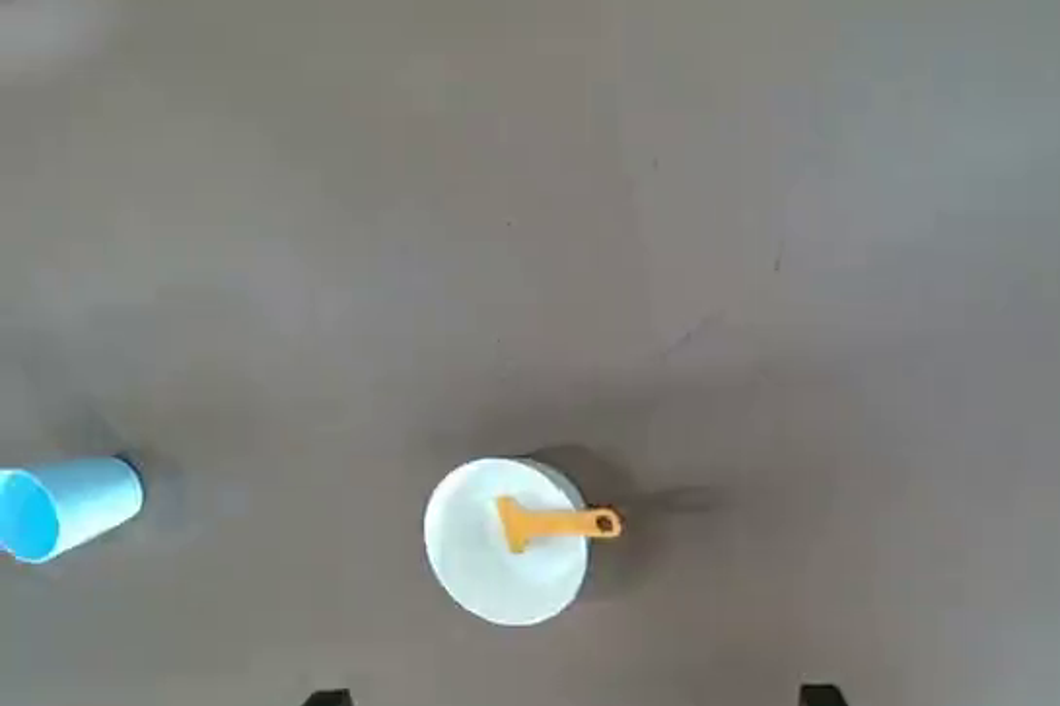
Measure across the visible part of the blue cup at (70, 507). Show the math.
Real size ~ 6.7 cm
Endpoints: (63, 463), (76, 546)
Size in the image = sqrt((76 - 63)**2 + (546 - 463)**2) = 84 px
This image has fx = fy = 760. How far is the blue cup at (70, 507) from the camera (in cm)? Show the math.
Depth = focal length * real size / size in the image = 760 * 6.7 / 84 = 60.6 cm
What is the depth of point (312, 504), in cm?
60.8
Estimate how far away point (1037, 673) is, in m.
0.47
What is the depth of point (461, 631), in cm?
59.2
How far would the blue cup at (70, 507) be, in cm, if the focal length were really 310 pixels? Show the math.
Depth = focal length * real size / size in the image = 310 * 6.7 / 84 = 24.7 cm
